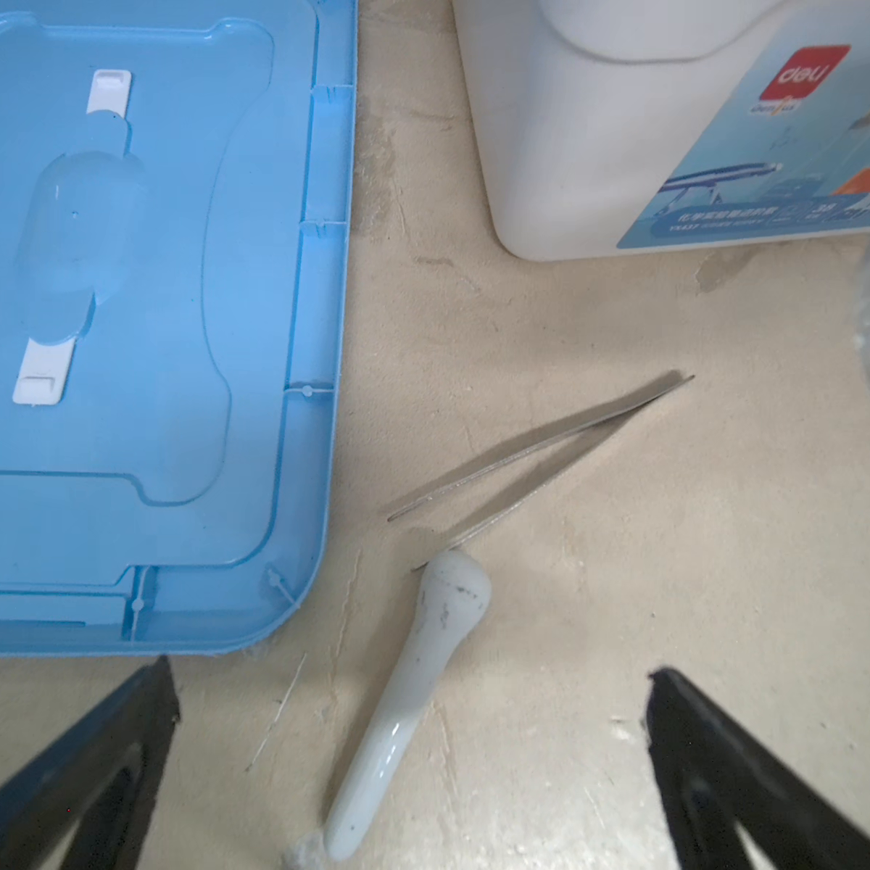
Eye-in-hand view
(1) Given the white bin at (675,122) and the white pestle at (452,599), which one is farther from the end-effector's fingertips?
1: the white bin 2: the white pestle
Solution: 1
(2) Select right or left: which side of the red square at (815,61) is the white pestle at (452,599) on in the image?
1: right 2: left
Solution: 2
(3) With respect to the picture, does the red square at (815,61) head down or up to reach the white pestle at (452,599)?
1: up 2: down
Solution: 2
